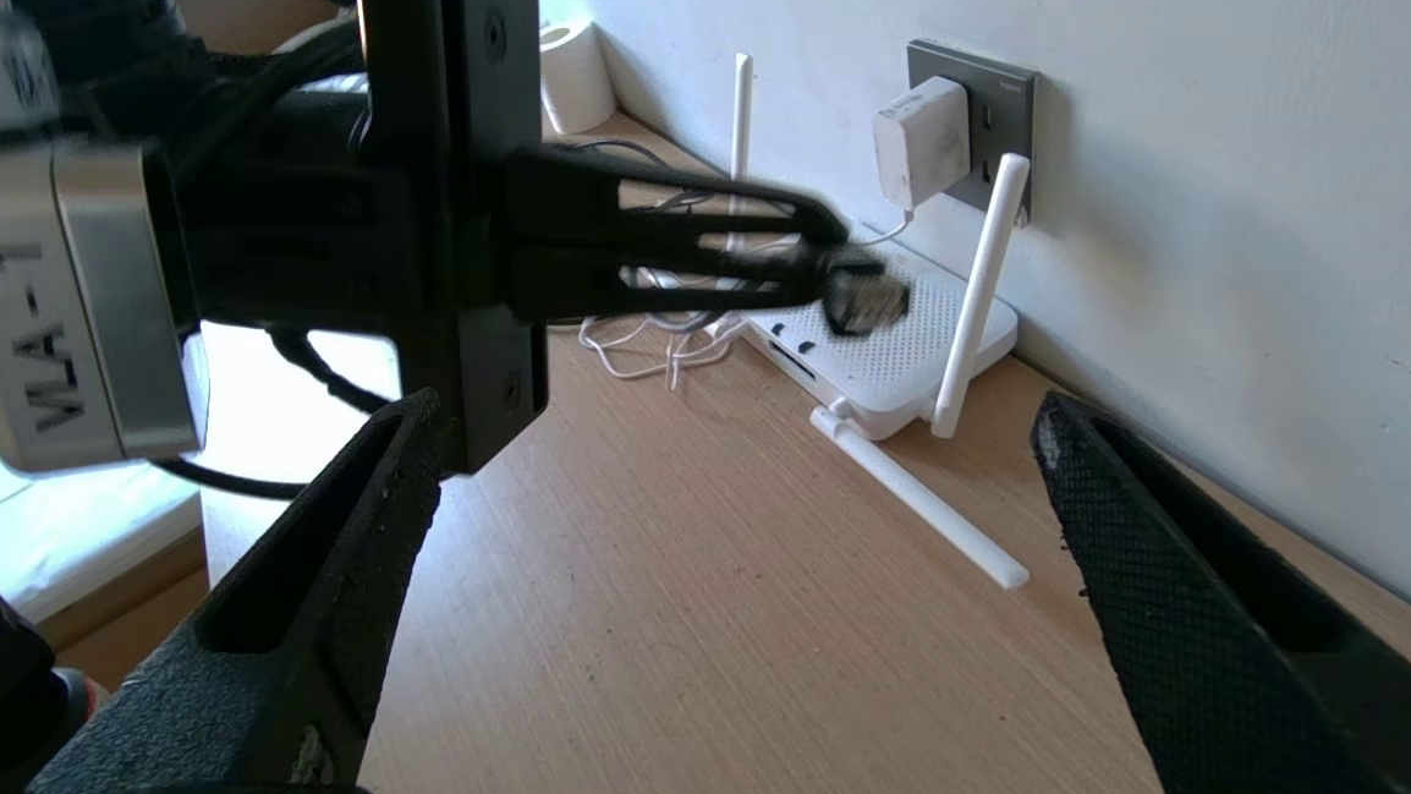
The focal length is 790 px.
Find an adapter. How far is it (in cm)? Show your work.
Location: (920, 141)
Endpoints: (920, 85), (923, 202)
Apparent size = √((923 - 920)² + (202 - 85)²) = 117 px
Real size ≈ 6.2 cm
Depth = focal length · real size / apparent size = 790 · 6.2 / 117 = 41.9 cm
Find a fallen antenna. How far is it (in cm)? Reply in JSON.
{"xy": [920, 498], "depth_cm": 43.6}
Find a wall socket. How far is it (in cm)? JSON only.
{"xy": [998, 126], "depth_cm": 41.5}
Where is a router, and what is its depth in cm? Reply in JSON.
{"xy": [896, 351], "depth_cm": 49.6}
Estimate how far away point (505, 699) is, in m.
0.449
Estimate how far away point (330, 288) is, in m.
0.166
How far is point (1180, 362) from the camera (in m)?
0.398
